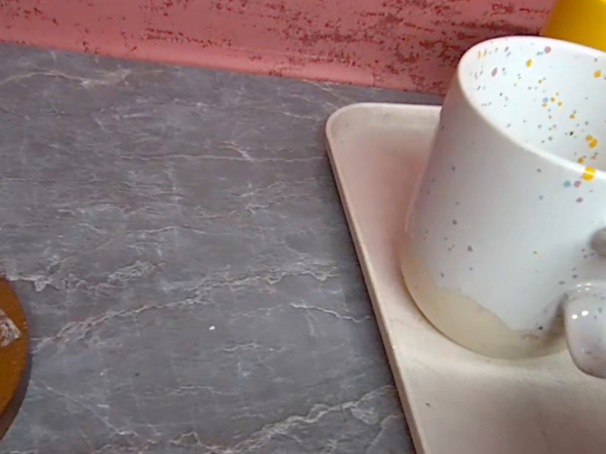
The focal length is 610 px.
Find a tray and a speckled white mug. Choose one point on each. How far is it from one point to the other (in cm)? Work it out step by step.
Tray: pixel (538, 440), depth ≈ 22.9 cm
Speckled white mug: pixel (514, 244), depth ≈ 20.7 cm
Difference across the image ≈ 7.1 cm
Depth difference = 22.9 − 20.7 = 2.2 cm
Straight-line distance = √(difference across the image² + depth difference²) = √(7.1² + 2.2²) = 7.4 cm
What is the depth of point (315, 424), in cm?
23.0
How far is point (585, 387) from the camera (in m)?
0.249
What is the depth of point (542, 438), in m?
0.230
